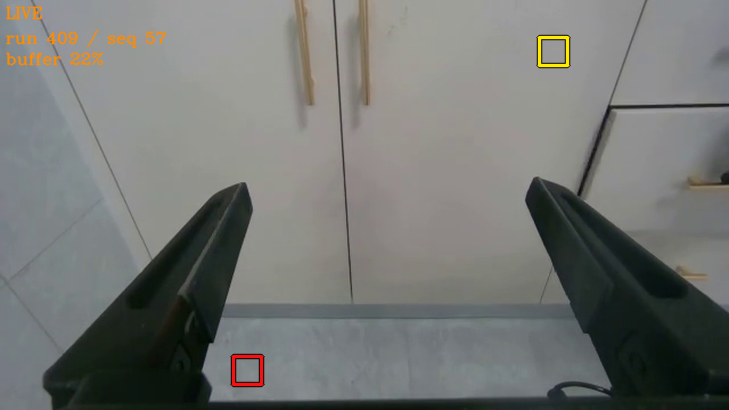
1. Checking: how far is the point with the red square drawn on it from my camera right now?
Its depth is about 0.782 meters.
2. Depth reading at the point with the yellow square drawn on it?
Close to 0.501 meters.
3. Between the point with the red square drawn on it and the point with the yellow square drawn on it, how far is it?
Just about 0.798 meters.
